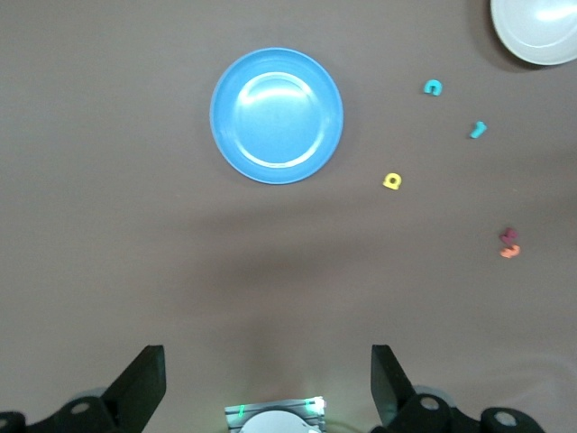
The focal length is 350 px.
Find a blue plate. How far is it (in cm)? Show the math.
Location: (277, 104)
Edge pixels: (276, 48), (276, 183)
Apparent size = 183 − 48 = 135 px
Actual size ≈ 19.8 cm
Distance from the camera = focal length × actual size / apparent size = 350 × 19.8 / 135 = 51.3 cm
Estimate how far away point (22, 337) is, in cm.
62.2
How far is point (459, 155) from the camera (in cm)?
57.4
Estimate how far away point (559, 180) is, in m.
0.593
